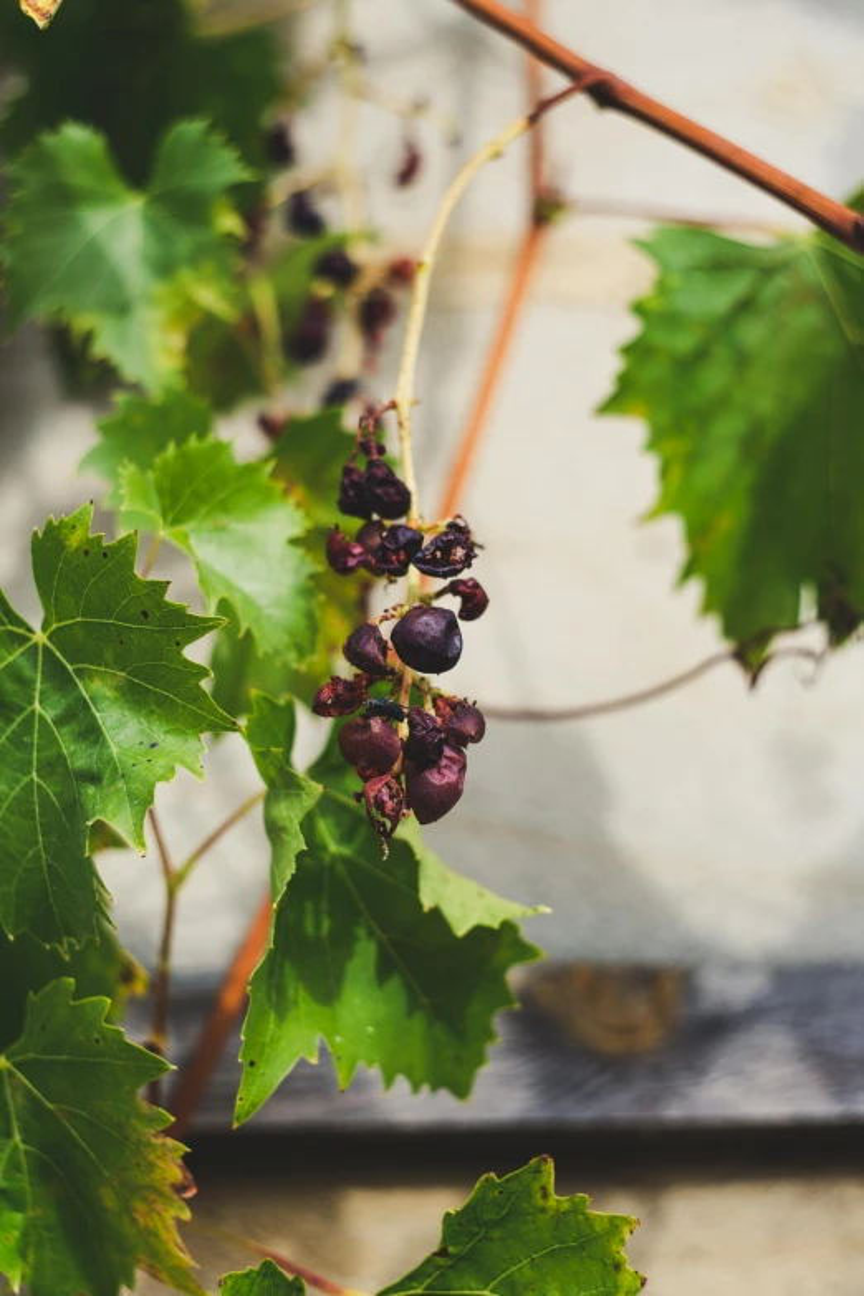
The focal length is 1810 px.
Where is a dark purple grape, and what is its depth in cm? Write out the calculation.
Position in the image: (436, 785)
Endpoints: (416, 815), (460, 750)
Apparent size = sqrt((460 - 416)**2 + (815 - 750)**2) = 78 px
Physical size ~ 1.5 cm
Distance = focal length * physical size / apparent size = 1810 * 1.5 / 78 = 34.8 cm
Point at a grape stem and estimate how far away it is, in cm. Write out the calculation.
Position in the image: (424, 278)
Endpoints: (409, 601), (588, 75)
Apparent size = sqrt((588 - 409)**2 + (601 - 75)**2) = 556 px
Physical size ~ 12.4 cm
Distance = focal length * physical size / apparent size = 1810 * 12.4 / 556 = 40.4 cm
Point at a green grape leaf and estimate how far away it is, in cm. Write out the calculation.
Position in the image: (360, 949)
Endpoints: (257, 700), (432, 1088)
Apparent size = sqrt((432 - 257)**2 + (1088 - 700)**2) = 426 px
Physical size ~ 10.4 cm
Distance = focal length * physical size / apparent size = 1810 * 10.4 / 426 = 44.2 cm
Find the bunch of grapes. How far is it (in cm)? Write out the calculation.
Position in the image: (416, 649)
Endpoints: (373, 411), (419, 821)
Apparent size = sqrt((419 - 373)**2 + (821 - 411)**2) = 413 px
Physical size ~ 8.3 cm
Distance = focal length * physical size / apparent size = 1810 * 8.3 / 413 = 36.4 cm
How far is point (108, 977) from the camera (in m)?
0.46
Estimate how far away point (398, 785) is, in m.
0.36
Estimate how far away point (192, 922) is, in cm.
56.8
